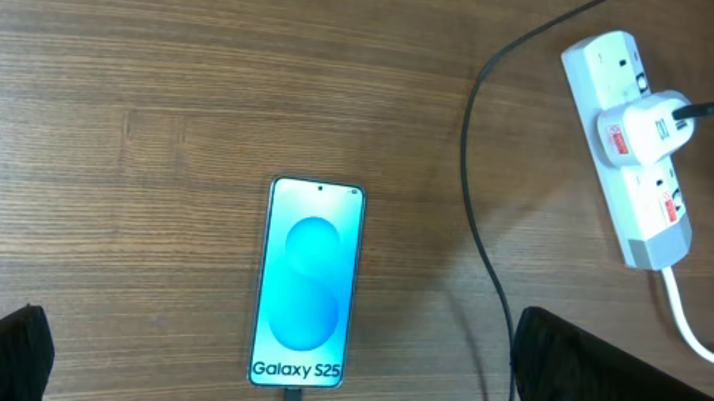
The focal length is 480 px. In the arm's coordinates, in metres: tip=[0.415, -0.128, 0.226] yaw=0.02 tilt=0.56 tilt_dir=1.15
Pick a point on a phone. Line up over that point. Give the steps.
Phone: at (318, 207)
Where the gripper would land: (193, 227)
Offset right in the image ≈ 0.087 m
Offset up in the image ≈ 0.013 m
Image right, in the arm's axes = (cos(yaw), sin(yaw)) = (cos(0.02), sin(0.02)) = (1.000, 0.020)
Image up, in the arm's axes = (-sin(yaw), cos(yaw)) = (-0.020, 1.000)
Move = offset right × image right + offset up × image up = 0.087 × (1.000, 0.020) + 0.013 × (-0.020, 1.000) = (0.087, 0.015) m
Target = tip + move = (0.415, -0.128) + (0.087, 0.015) = (0.502, -0.113) m
Length of the move = √(0.087² + 0.015²) = 0.088 m
Lined up before the move (within 0.02 m)? 0.088 ≥ 0.02, so no
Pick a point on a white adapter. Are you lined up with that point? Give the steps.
White adapter: at (623, 119)
Where the gripper would land: (193, 227)
Offset right in the image ≈ 0.320 m
Offset up in the image ≈ 0.083 m
Image right, in the arm's axes = (cos(yaw), sin(yaw)) = (cos(0.02), sin(0.02)) = (1.000, 0.020)
Image up, in the arm's axes = (-sin(yaw), cos(yaw)) = (-0.020, 1.000)
Move = offset right × image right + offset up × image up = 0.320 × (1.000, 0.020) + 0.083 × (-0.020, 1.000) = (0.318, 0.089) m
Target = tip + move = (0.415, -0.128) + (0.318, 0.089) = (0.733, -0.039) m
Length of the move = √(0.318² + 0.089²) = 0.330 m
Lined up (within 0.02 m)? 0.330 ≥ 0.02, so no
